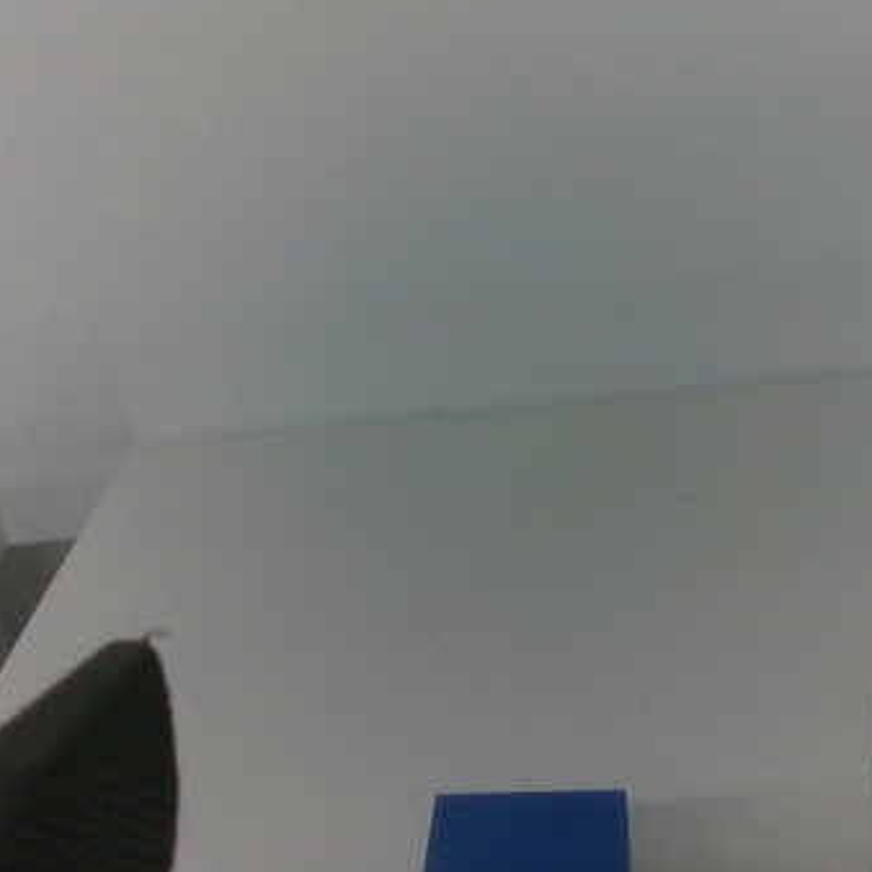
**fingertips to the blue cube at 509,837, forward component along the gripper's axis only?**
13.5 cm

